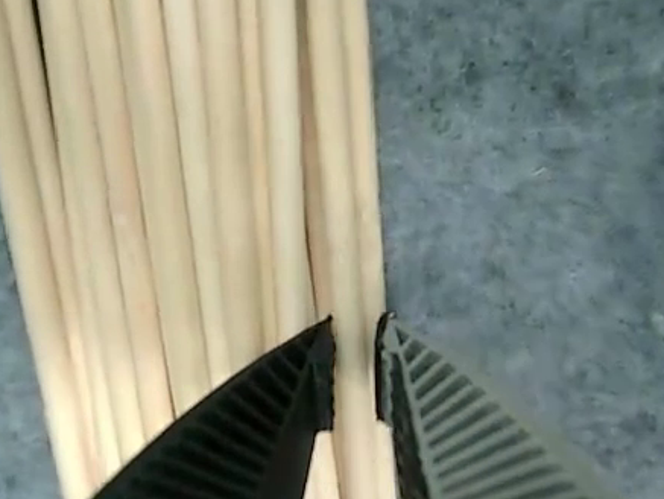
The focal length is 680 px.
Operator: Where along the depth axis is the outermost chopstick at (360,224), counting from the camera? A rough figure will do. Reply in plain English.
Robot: About 12 cm from the camera.
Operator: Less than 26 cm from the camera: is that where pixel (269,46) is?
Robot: Yes
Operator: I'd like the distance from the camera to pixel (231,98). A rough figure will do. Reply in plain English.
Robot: Depth: 12 cm.
